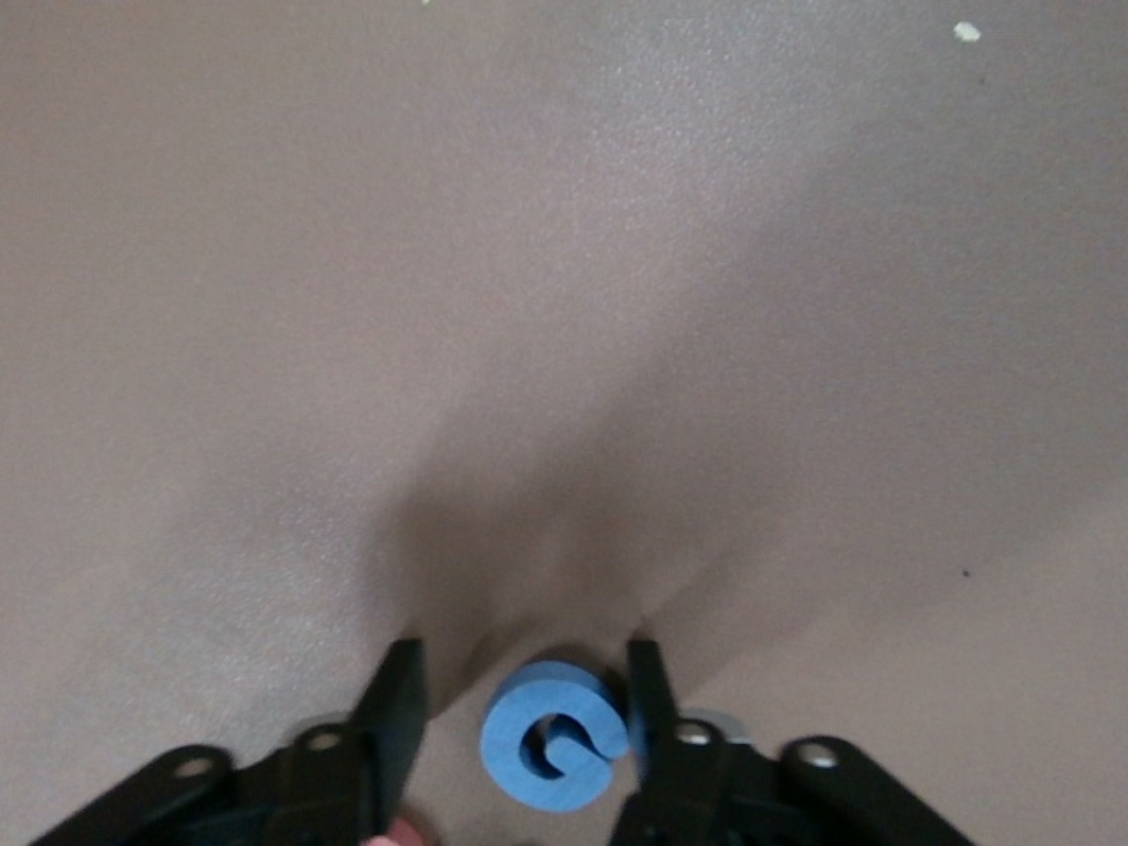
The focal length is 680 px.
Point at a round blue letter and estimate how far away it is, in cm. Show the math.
Pixel: (556, 737)
Endpoints: (517, 801), (589, 672)
Size in the image = √((589 − 517)² + (801 − 672)²) = 148 px
Real size ≈ 3.4 cm
Distance = focal length × real size / size in the image = 680 × 3.4 / 148 = 15.6 cm
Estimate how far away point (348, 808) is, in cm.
9.0
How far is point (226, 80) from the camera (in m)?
0.139
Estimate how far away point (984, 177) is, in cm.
13.9
